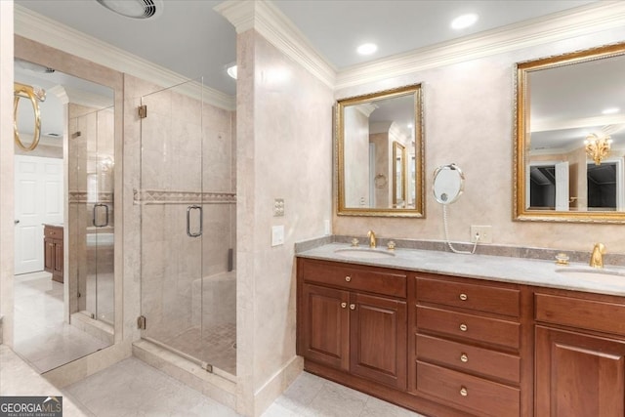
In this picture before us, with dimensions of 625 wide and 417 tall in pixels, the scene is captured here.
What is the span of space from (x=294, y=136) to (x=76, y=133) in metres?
1.58

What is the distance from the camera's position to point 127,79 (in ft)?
7.77

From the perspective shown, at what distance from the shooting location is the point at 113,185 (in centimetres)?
230

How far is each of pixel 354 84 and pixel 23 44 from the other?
2.29 meters

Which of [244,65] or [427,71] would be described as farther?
[427,71]

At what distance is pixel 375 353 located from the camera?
185 centimetres

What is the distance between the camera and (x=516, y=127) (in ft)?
6.37

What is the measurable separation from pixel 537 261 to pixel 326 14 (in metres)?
2.07

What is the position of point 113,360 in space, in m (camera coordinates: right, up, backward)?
(-1.56, -1.19, -2.25)

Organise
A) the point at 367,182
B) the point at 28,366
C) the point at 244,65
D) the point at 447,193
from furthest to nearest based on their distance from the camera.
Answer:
the point at 367,182
the point at 447,193
the point at 244,65
the point at 28,366

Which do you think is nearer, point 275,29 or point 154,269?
point 275,29

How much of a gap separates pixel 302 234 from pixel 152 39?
1.80 meters

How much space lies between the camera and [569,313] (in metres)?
1.35

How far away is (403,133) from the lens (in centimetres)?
235

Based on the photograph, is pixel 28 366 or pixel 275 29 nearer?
pixel 28 366

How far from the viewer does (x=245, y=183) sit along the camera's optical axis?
5.76 ft

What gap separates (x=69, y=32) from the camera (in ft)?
6.46

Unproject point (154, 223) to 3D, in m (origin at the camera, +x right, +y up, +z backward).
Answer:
(-1.42, -0.13, -2.59)

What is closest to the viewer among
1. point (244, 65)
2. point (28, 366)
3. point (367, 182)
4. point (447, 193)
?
point (28, 366)

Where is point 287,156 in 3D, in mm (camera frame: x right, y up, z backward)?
(-176, 365, -2021)

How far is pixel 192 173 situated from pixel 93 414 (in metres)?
1.93

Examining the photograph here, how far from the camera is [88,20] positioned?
1865 millimetres

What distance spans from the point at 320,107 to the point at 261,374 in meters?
2.04
